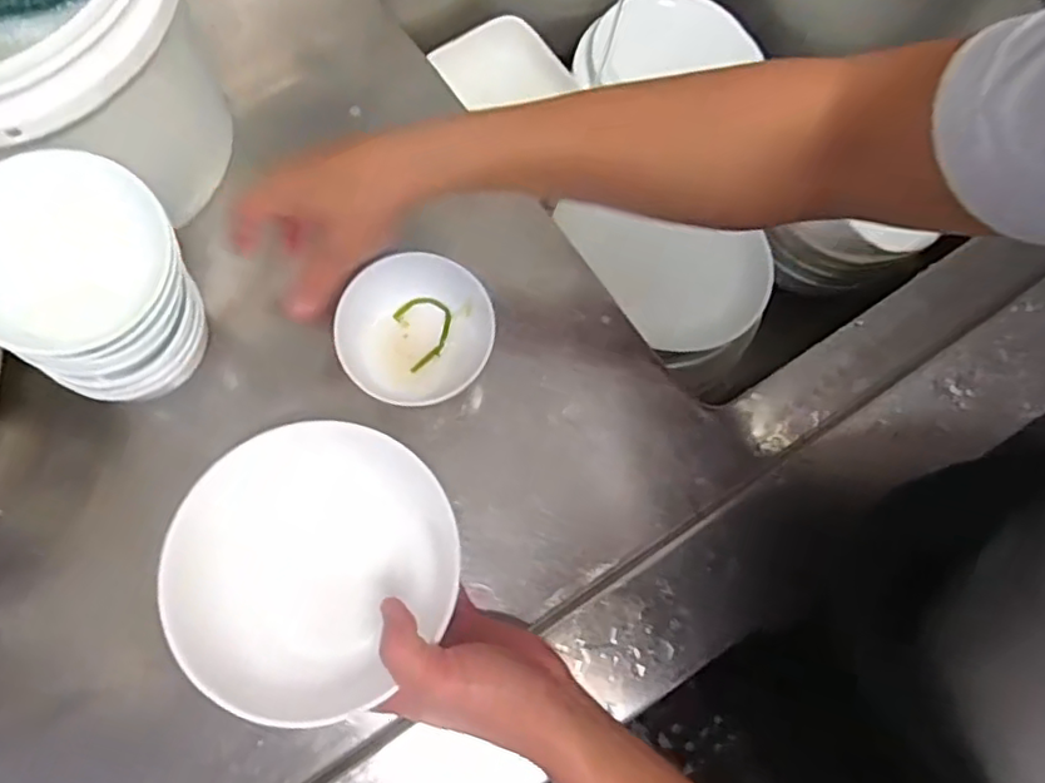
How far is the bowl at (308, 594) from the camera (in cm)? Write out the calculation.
Edge pixels: (308, 422), (308, 729)
Physical span ≈ 19.0 cm
Span in pixels = 729 − 422 = 307 px
Focal length ≈ 740 px
Distance = focal length × physical span / span in pixels = 740 × 19.0 / 307 = 45.8 cm
